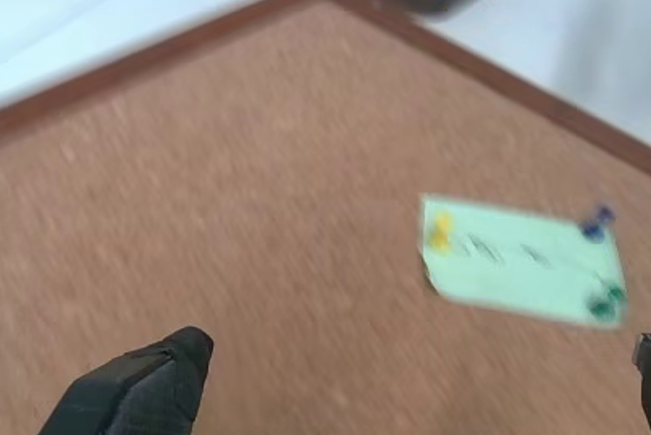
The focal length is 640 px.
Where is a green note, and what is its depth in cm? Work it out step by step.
Location: (490, 256)
Edge pixels: (422, 244), (622, 282)
Span in the image = sqrt((622 - 422)^2 + (282 - 244)^2) = 204 px
Real span: about 7.6 cm
Depth = focal length * real span / span in the image = 640 * 7.6 / 204 = 23.8 cm
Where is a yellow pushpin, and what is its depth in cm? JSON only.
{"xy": [443, 222], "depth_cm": 24.1}
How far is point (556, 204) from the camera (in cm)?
25.9
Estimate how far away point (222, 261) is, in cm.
21.3
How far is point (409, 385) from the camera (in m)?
0.194
